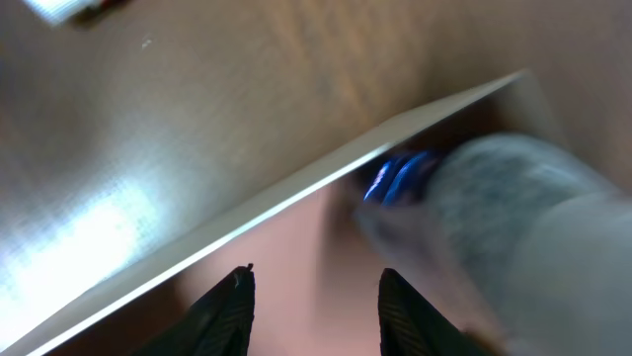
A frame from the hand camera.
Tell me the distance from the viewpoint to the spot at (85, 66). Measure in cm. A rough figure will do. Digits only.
15
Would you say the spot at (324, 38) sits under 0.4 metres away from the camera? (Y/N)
Y.
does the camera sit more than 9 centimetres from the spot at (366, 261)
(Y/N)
Y.
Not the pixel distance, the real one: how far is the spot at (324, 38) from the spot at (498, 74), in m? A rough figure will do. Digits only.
0.11
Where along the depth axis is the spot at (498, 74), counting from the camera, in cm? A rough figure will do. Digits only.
19
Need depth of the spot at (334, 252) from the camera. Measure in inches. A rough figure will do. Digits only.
7
